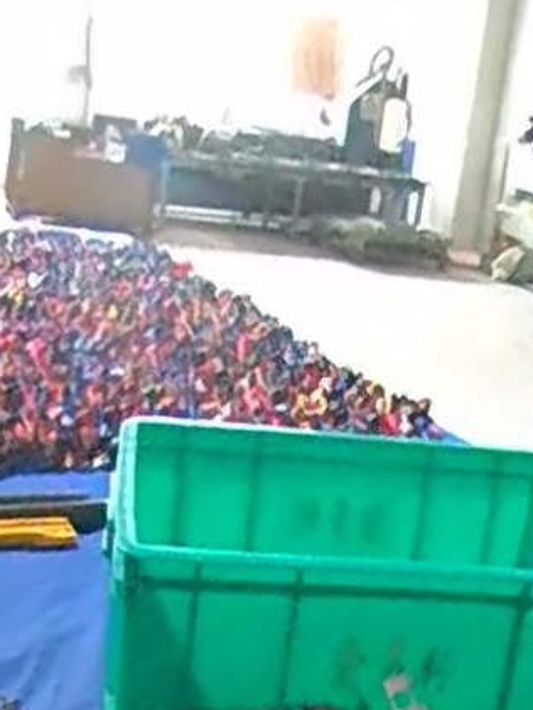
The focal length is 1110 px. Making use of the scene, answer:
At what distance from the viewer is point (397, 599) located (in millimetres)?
761

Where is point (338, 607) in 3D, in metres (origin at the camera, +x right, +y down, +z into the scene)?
(0.050, 0.175, 0.761)

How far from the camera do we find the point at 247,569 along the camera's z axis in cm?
74.3

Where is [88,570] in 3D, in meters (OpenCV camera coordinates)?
(-0.166, 0.203, 1.044)

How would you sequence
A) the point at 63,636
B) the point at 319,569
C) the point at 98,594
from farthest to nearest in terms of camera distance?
1. the point at 98,594
2. the point at 63,636
3. the point at 319,569

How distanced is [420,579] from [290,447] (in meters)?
0.293

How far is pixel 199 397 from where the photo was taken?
5.348 ft

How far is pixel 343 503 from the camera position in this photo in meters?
1.041

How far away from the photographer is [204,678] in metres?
0.765

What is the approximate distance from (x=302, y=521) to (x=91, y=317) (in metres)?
1.121

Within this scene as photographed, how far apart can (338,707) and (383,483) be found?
29.9cm

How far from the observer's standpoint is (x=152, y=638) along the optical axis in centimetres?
75.5

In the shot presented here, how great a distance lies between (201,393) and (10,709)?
2.909 ft

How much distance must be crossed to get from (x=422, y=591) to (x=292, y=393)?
36.71 inches

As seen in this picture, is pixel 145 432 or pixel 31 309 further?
pixel 31 309

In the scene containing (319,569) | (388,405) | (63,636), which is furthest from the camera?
(388,405)

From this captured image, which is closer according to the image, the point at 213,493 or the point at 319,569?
the point at 319,569

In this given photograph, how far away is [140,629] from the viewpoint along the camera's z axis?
0.754m

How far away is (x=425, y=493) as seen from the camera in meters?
1.035

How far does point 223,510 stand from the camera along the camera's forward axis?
1037 millimetres

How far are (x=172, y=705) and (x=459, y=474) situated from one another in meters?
0.387

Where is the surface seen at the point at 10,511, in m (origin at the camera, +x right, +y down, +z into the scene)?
(-0.255, 0.158, 1.122)

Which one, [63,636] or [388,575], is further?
[63,636]
